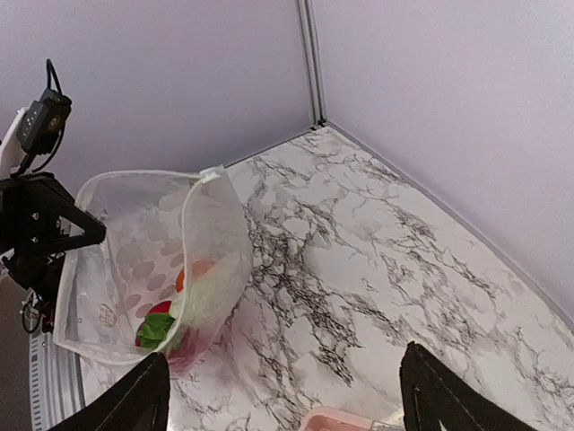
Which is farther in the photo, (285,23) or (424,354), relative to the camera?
(285,23)

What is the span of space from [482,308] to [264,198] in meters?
0.447

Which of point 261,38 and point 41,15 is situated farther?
point 261,38

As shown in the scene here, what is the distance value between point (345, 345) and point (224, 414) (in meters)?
0.187

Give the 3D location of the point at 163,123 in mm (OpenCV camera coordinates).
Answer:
(-271, -209, 669)

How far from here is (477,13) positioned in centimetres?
30.5

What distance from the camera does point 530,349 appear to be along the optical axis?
12.04 inches

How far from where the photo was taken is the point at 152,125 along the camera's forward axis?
0.657 m

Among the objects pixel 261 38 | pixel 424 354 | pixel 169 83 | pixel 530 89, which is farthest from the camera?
pixel 261 38

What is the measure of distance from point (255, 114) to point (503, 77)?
1.942 ft

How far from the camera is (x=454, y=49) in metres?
0.378

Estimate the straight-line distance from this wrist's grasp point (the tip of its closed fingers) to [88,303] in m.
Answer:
0.215

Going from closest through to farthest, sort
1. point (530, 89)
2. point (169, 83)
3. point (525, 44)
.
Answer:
point (525, 44), point (530, 89), point (169, 83)

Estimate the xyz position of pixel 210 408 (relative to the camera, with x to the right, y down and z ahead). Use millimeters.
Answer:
(-92, 259, 348)

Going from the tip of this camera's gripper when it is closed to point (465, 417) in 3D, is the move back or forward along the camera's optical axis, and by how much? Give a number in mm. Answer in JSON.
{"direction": "back", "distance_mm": 39}

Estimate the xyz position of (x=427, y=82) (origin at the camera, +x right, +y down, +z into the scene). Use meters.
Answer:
(0.256, -0.227, 0.464)

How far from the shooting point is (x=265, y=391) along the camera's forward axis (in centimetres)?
35.8

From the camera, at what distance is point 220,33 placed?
61.7 centimetres

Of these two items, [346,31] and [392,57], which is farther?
[346,31]

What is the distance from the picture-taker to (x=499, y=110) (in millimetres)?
355

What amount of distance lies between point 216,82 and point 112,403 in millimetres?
724

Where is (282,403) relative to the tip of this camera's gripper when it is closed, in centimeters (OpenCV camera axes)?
(0.3, 19.0, 24.9)

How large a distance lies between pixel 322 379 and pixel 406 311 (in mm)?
153

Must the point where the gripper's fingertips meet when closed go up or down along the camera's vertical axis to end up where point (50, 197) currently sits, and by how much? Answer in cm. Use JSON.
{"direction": "up", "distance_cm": 6.5}

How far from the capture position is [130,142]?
65.0 cm

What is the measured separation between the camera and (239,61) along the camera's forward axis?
0.678m

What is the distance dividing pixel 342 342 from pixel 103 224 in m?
0.326
